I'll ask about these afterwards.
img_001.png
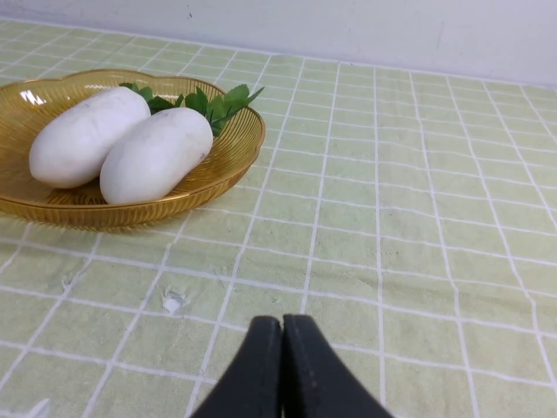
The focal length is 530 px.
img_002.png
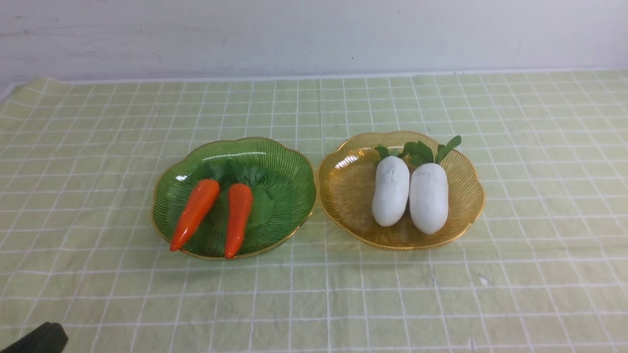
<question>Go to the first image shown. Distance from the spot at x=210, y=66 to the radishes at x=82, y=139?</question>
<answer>33.1 cm or so.</answer>
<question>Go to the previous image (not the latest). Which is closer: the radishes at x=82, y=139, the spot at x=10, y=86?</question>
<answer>The radishes at x=82, y=139 is the nearer one.</answer>
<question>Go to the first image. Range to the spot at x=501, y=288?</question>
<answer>Close to 35.9 cm.</answer>
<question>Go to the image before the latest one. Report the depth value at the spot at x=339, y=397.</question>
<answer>Roughly 8.0 cm from the viewpoint.</answer>
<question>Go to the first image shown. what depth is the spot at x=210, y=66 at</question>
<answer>The spot at x=210, y=66 sits about 68.0 cm away.</answer>
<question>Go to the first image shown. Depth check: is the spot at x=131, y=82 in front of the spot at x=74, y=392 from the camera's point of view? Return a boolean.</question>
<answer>false</answer>
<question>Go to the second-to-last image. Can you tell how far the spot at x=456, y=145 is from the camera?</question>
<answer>About 54.4 cm from the camera.</answer>
